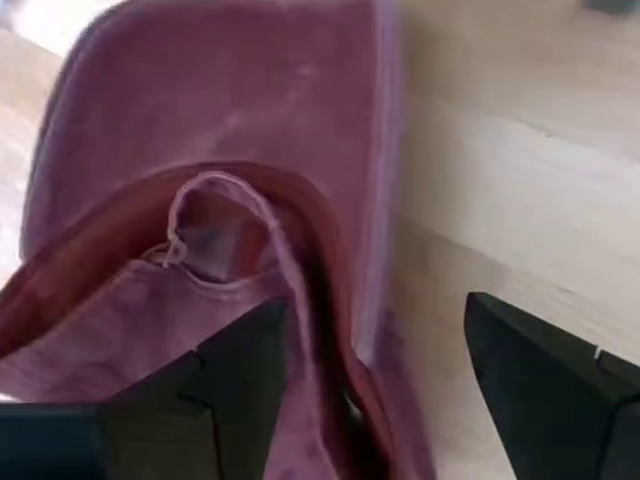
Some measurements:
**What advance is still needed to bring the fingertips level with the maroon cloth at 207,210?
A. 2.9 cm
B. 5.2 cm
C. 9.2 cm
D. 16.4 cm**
C.

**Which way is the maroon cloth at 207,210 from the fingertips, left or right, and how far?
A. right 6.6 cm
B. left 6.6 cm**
B.

